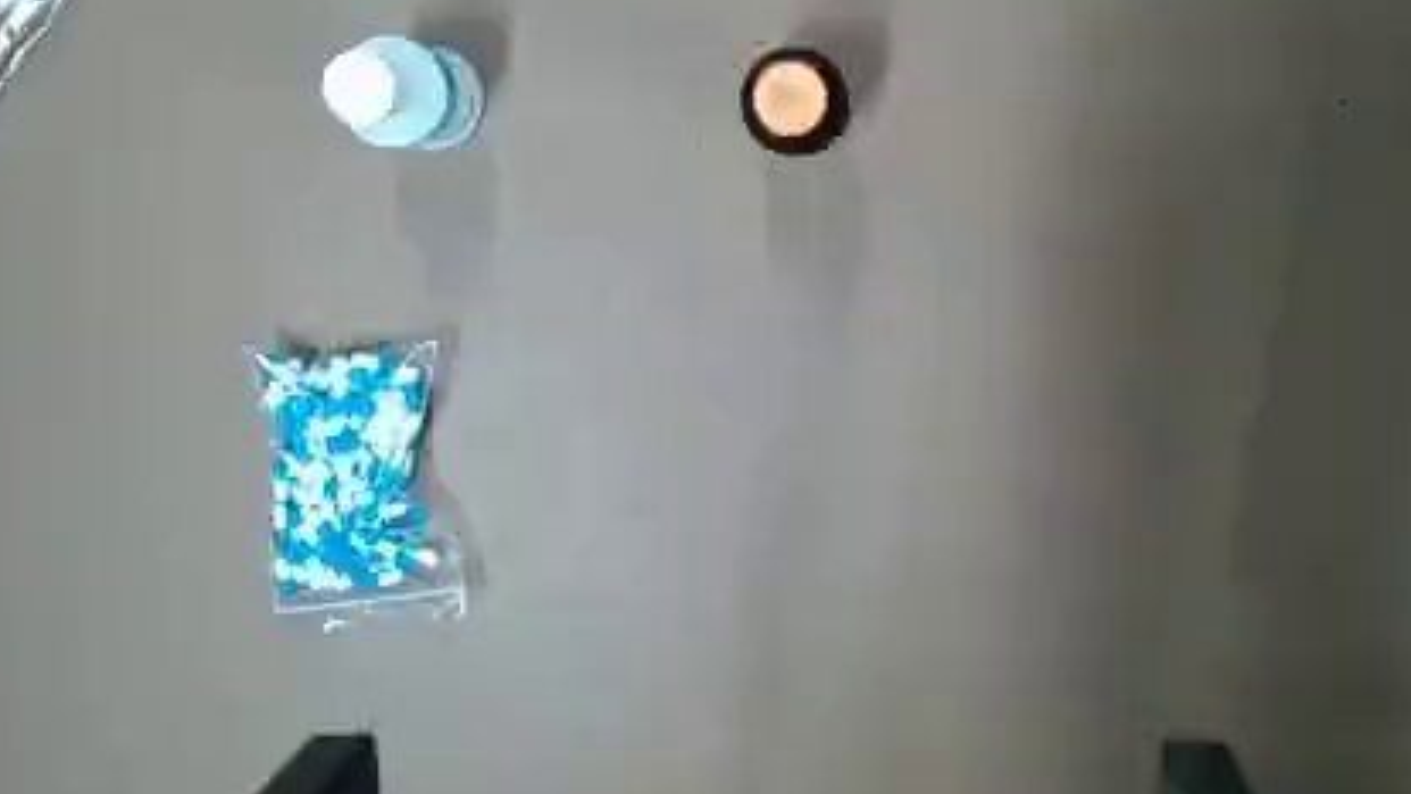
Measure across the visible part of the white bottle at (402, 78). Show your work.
Actual size ≈ 4.6 cm
Edge pixels: (402, 35), (402, 148)
Apparent size = 148 - 35 = 113 px
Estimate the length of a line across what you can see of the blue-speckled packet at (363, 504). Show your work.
Actual size ≈ 13.0 cm
Edge pixels: (350, 347), (373, 612)
Apparent size = sqrt((373 - 350)^2 + (612 - 347)^2) = 266 px
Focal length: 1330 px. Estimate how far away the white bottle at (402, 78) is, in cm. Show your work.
Distance from the camera = focal length * actual size / apparent size = 1330 * 4.6 / 113 = 54.1 cm
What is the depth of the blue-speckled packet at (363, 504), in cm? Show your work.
Distance from the camera = focal length * actual size / apparent size = 1330 * 13.0 / 266 = 65.0 cm
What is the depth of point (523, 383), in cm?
63.1
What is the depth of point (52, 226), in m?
0.623
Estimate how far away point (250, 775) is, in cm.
65.5
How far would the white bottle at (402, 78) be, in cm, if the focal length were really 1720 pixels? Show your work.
Distance from the camera = focal length * actual size / apparent size = 1720 * 4.6 / 113 = 70.0 cm
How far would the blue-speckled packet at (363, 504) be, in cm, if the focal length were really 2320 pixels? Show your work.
Distance from the camera = focal length * actual size / apparent size = 2320 * 13.0 / 266 = 113.4 cm
